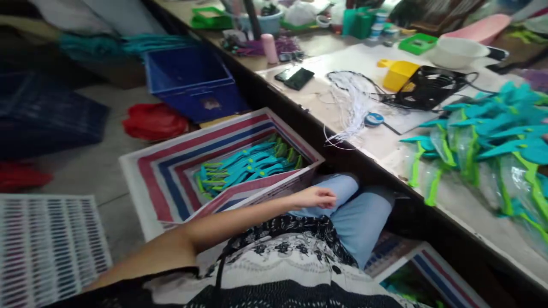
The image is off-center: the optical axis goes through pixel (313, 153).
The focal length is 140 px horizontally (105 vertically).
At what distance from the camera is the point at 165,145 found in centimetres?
71.3

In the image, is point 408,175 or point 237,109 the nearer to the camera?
point 408,175

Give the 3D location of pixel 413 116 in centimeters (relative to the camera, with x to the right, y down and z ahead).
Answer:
(37.8, -18.7, 51.2)

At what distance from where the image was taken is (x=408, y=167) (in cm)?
41.1

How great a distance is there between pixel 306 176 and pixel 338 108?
2.197 feet

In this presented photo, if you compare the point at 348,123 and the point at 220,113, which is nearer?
the point at 348,123

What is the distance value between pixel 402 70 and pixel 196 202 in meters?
1.440

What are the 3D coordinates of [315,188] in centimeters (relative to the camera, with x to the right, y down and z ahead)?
(0.4, 11.7, 34.9)

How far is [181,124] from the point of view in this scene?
85.7 cm

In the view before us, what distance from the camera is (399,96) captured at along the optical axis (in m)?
0.525

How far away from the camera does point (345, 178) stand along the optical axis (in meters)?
0.524

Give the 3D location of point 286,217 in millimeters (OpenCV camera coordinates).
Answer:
(-78, 243, 395)

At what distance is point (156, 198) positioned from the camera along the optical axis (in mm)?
643

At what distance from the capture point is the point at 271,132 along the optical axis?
1076mm

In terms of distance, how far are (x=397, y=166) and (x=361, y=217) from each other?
23.7 centimetres

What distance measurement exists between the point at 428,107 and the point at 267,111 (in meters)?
0.815

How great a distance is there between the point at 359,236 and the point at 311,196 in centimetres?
24.7

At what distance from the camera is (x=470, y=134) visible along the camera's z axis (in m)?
0.368

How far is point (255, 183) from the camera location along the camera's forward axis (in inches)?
29.34

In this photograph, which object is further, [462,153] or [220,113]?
[220,113]

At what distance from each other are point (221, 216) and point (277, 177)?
456mm
